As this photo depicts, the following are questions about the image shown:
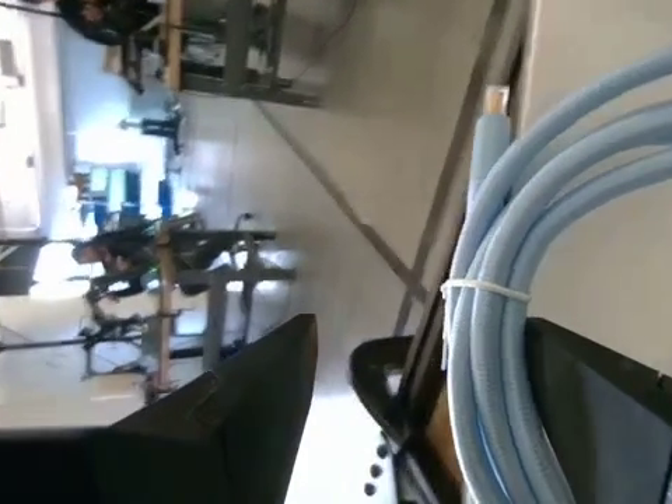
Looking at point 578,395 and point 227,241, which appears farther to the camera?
point 227,241

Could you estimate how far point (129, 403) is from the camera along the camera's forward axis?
11.478 feet

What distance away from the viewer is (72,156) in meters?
4.402

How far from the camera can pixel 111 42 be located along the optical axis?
9.623 feet

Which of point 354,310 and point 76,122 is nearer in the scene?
point 354,310

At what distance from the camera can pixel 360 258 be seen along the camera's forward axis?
234.1cm

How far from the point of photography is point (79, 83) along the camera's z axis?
419.3 centimetres

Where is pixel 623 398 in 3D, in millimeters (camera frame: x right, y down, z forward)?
(44, 22, 64)

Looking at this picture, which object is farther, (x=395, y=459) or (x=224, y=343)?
(x=224, y=343)

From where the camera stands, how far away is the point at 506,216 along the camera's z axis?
0.099 meters

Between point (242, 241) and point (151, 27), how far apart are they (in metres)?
1.579

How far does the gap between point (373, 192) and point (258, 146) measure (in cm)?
206.0

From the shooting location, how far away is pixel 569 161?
9.4cm

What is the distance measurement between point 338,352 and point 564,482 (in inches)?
100.93

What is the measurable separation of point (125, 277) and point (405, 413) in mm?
3612

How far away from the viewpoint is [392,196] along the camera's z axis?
2.053 meters

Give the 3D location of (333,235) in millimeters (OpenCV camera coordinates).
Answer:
(-6, -92, 2627)

